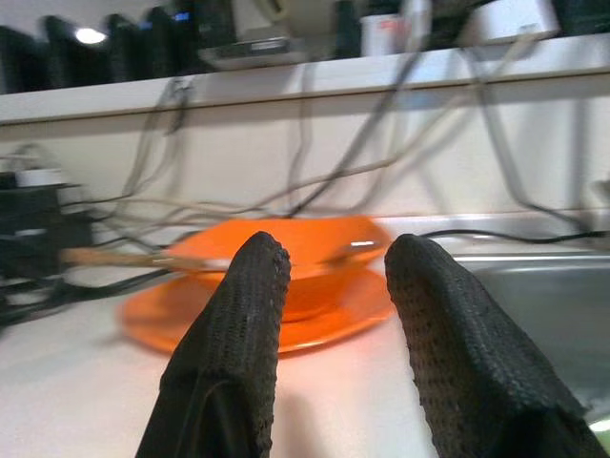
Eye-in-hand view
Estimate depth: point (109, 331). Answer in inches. 12.7 inches.
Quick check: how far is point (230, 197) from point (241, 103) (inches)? 5.2 inches.
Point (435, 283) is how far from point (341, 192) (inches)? 18.3 inches.
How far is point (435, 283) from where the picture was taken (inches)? 2.9 inches.
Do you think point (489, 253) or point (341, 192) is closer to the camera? Point (489, 253).
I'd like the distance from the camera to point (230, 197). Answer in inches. 21.9 inches.
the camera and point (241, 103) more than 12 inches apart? Yes.
